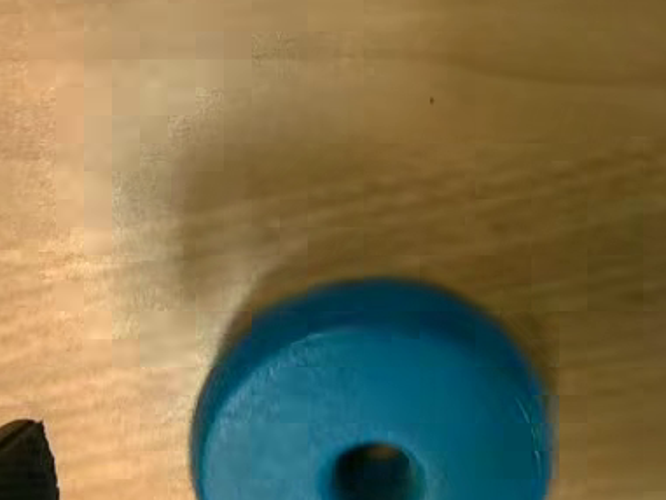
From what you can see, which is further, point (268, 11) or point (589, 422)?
point (589, 422)

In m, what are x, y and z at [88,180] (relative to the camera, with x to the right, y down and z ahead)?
(-0.044, -0.013, 0.125)

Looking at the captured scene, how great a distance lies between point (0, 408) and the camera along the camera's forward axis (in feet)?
0.47

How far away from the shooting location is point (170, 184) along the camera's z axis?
0.410 feet

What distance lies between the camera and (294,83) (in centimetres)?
11.8

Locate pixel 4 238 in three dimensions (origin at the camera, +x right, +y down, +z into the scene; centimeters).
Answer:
(-6.1, -0.2, 13.0)

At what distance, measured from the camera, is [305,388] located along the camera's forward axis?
0.381 feet

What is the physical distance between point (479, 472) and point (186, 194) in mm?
72

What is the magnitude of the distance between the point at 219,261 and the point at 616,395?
83 millimetres

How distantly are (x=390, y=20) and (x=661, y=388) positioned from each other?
9.0 cm

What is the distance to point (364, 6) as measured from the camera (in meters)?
0.11

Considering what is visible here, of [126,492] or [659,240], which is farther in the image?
[126,492]

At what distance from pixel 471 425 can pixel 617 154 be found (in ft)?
0.18

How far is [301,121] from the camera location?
0.394 ft

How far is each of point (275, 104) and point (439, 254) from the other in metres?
0.04

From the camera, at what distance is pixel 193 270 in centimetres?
13.0

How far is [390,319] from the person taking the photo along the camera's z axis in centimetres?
11.5

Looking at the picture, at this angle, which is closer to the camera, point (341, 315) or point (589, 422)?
point (341, 315)

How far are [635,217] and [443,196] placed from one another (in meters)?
0.04

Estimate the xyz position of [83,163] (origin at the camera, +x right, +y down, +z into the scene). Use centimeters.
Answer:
(-4.5, -1.6, 12.4)

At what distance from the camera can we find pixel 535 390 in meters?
0.13
